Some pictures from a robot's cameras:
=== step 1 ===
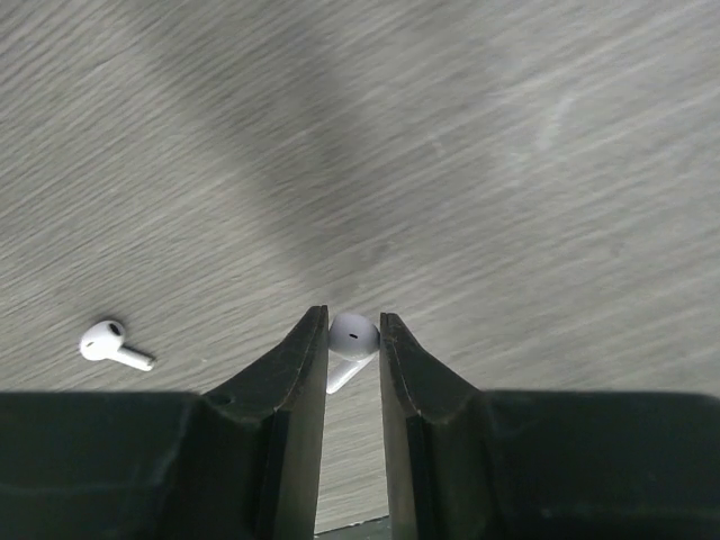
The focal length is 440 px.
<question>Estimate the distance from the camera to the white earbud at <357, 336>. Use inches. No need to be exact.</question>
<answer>Approx. 5 in.</answer>
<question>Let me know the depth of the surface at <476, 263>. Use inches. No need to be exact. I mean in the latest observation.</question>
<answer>Approx. 7 in.</answer>
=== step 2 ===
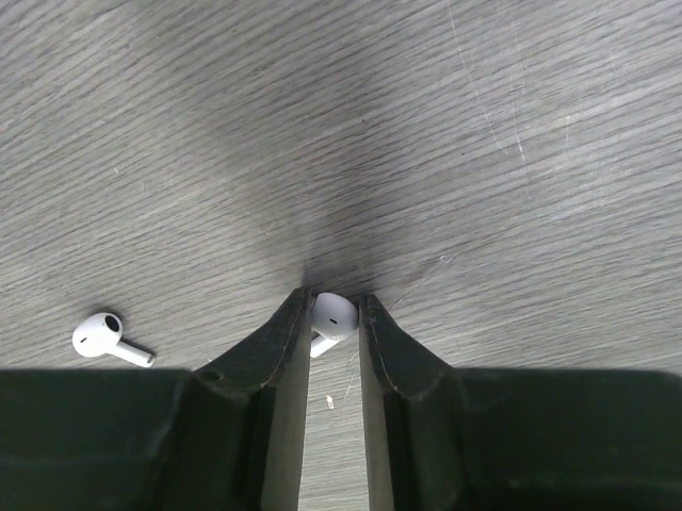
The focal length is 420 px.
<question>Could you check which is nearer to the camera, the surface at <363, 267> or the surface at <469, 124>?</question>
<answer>The surface at <469, 124>.</answer>
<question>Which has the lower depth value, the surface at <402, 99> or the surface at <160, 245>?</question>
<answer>The surface at <402, 99>.</answer>
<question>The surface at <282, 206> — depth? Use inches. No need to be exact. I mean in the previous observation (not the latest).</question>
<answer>Approx. 7 in.</answer>
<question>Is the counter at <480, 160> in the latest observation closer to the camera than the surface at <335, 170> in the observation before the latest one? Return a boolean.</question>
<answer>True</answer>
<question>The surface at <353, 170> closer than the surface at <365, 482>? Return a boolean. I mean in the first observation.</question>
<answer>True</answer>
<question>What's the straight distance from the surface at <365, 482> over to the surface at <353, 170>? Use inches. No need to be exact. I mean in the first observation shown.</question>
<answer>Approx. 7 in.</answer>
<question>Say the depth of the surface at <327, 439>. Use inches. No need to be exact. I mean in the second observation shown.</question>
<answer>Approx. 8 in.</answer>
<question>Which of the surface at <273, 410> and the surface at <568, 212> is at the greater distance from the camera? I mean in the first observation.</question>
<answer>The surface at <568, 212>.</answer>
